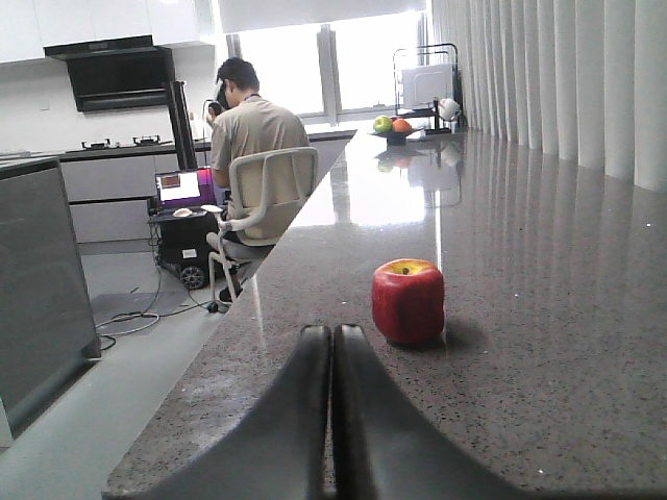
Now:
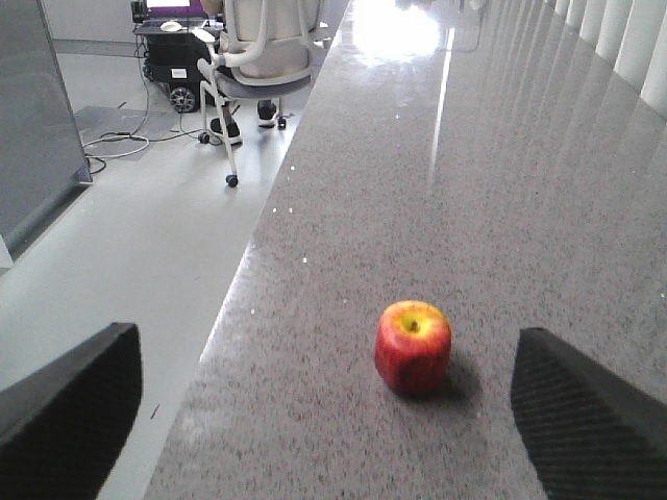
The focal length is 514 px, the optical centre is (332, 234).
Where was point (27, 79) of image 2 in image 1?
[48, 256]
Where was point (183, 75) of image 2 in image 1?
[194, 254]
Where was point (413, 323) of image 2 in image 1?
[404, 269]
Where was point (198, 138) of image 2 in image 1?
[207, 308]
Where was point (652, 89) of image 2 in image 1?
[614, 168]
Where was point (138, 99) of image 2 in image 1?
[150, 283]
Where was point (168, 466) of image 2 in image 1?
[166, 415]
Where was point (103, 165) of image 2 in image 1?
[113, 341]
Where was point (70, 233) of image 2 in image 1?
[74, 407]
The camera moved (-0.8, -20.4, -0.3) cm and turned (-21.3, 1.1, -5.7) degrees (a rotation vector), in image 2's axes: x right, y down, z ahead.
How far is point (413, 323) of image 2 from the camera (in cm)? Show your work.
Match in image 1: (404, 269)
Lens distortion: small
With the camera's turn undone = (404, 269) rotated by (21.3, -1.1, 5.7) degrees = (403, 80)
Parallax in y = 80 − 323 = -243 px
Pixels from centre = 80 − 234 = -154 px
Depth = (focal length × move down − pixels from centre × move ahead) ÷ parallax = (514 × (-20.4) − (-154) × (-0.3)) ÷ (-243) = (-10485.6 − 46.2) ÷ (-243) = -10531.8 ÷ (-243) = 43.3 cm
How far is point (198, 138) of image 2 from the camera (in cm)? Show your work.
Match in image 1: (207, 308)
Lens distortion: small
With the camera's turn undone = (207, 308) rotated by (21.3, -1.1, 5.7) degrees = (197, 101)
Parallax in y = 101 − 138 = -37 px
Pixels from centre = 101 − 234 = -133 px
Depth = (focal length × move down − pixels from centre × move ahead) ÷ parallax = (514 × (-20.4) − (-133) × (-0.3)) ÷ (-37) = (-10485.6 − 39.9) ÷ (-37) = -10525.5 ÷ (-37) = 284.5 cm
